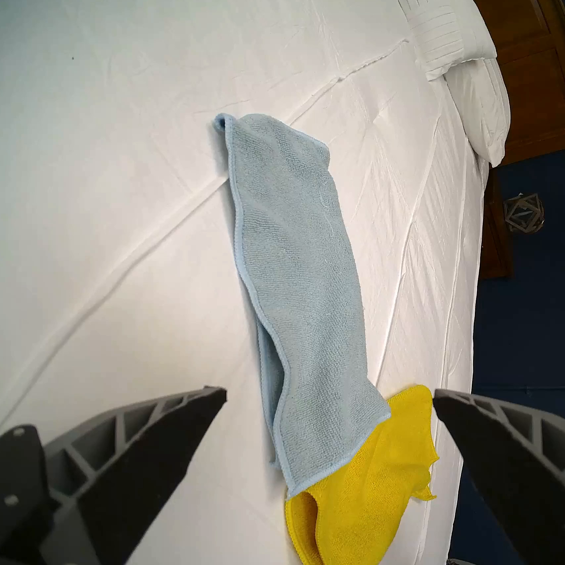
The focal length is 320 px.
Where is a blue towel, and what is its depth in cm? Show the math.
Location: (322, 407)
Opposite edges: (257, 114), (340, 467)
Size in pixels = sqrt((340 - 257)**2 + (467 - 114)**2) = 363 px
Actual size ~ 27.2 cm
Depth = focal length * actual size / size in pixels = 320 * 27.2 / 363 = 24.0 cm
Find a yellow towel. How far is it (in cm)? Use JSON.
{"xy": [343, 521], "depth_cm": 24.6}
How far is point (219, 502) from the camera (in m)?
0.167
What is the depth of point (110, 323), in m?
0.135
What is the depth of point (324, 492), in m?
0.229
